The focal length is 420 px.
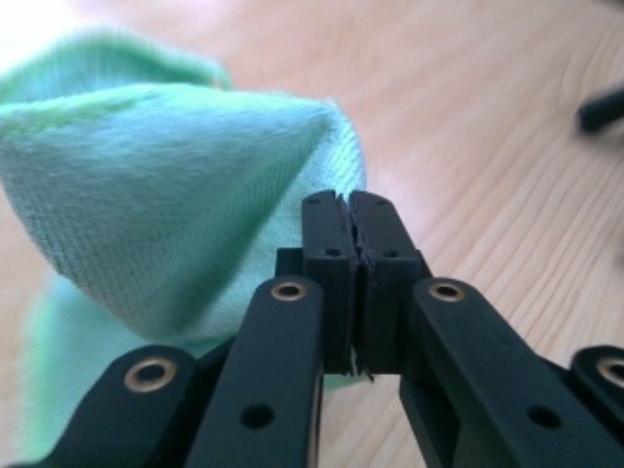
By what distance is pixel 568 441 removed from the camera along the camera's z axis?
46 mm

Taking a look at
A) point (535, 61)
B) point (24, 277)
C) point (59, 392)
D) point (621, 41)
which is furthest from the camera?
point (621, 41)

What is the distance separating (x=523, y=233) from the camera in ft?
0.759

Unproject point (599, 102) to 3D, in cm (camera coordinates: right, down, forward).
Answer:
(18.4, -8.4, 26.6)

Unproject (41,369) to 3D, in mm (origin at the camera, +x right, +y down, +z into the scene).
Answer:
(-108, 54, 168)

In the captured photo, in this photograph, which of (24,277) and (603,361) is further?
(24,277)

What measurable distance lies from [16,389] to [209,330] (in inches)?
3.03

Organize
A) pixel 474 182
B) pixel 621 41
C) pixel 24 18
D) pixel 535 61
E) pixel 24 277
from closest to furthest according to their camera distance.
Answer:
1. pixel 24 277
2. pixel 474 182
3. pixel 24 18
4. pixel 535 61
5. pixel 621 41

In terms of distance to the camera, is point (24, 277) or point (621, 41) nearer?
point (24, 277)

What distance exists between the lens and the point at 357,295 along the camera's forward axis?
88 mm

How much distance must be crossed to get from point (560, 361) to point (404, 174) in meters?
0.123

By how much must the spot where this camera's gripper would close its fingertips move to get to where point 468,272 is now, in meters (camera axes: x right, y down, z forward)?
(0.069, 0.017, 0.102)

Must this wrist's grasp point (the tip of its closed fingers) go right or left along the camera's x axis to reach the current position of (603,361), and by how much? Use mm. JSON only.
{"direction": "right", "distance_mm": 31}

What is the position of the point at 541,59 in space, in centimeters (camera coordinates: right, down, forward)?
(18.0, -13.7, 32.9)

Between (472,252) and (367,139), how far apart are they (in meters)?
0.092

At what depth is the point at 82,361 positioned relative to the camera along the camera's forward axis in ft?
0.562

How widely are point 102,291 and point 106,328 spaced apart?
0.062 meters

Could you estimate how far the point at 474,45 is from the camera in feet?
1.075

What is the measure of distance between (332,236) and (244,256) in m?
0.074

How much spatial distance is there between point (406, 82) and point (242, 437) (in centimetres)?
28.6

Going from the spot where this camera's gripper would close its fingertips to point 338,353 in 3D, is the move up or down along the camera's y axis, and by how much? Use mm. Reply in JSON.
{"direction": "down", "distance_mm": 22}

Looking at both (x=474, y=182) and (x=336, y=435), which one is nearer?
(x=336, y=435)

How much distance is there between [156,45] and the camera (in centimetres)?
28.4

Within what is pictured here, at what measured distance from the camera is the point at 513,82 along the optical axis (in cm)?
30.8

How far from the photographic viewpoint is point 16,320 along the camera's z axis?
0.177 m

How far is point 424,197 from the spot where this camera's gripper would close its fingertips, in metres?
0.138

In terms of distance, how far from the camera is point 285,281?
80mm
